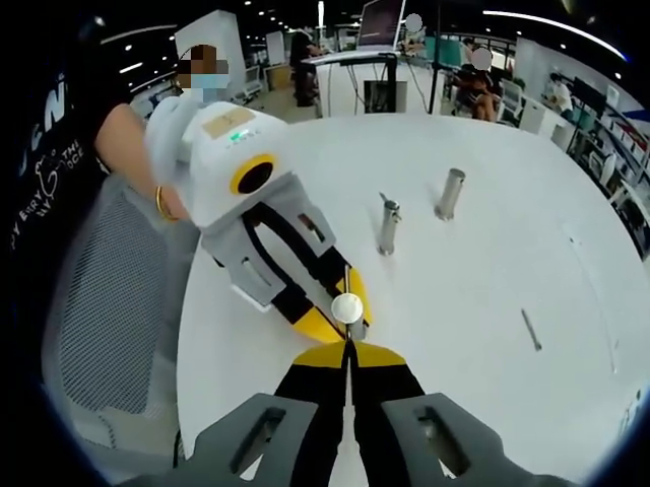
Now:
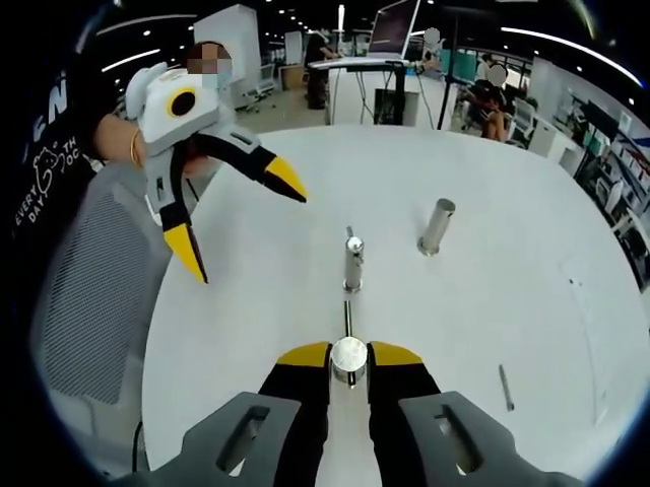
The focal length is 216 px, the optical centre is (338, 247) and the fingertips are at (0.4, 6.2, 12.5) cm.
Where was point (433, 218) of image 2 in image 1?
[447, 186]
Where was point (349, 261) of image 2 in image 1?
[386, 223]
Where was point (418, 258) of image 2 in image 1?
[437, 223]
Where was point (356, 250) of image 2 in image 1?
[394, 209]
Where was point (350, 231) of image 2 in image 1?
[383, 198]
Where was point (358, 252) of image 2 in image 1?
[395, 211]
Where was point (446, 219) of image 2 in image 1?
[458, 186]
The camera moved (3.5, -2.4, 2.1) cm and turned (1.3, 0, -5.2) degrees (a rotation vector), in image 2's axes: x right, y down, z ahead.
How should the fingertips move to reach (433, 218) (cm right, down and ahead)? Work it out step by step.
In image 1: (447, 186)
Lens distortion: too large to triangulate
Depth ≈ 19.5 cm
Right of the camera ≈ 9.2 cm
Down from the camera ≈ -2.8 cm
Offset = (right, down, depth) − fingertips = (9.2, -2.8, 19.5) − (0.4, 6.2, 12.5) = (8.8, -9.0, 7.0) cm
Between the fingers? no
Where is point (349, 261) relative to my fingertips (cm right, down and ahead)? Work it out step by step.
In image 1: (386, 223)
Lens distortion: small
Without the rotation = (386, 223) rotated by (-1.3, 0, 5.2) degrees = (388, 232)
Parallax in x = 388 − 349 = 39 px
Pixels from centre = 388 − 338 = 50 px
Depth = (focal length × move right − pixels from centre × move ahead) ÷ parallax = (216 × 3.5 − 50 × 2.1) ÷ 39 = (756 − 105) ÷ 39 = 651 ÷ 39 = 16.7 cm
Right of the camera = (x − centre x) × depth ÷ focal length = (349 − 338) × 16.7 ÷ 216 = 0.9 cm
Down from the camera = (y − centre y) × depth ÷ focal length = (261 − 247) × 16.7 ÷ 216 = 1.1 cm
Offset = (right, down, depth) − fingertips = (0.9, 1.1, 16.7) − (0.4, 6.2, 12.5) = (0.5, -5.1, 4.2) cm
Between the fingers? no
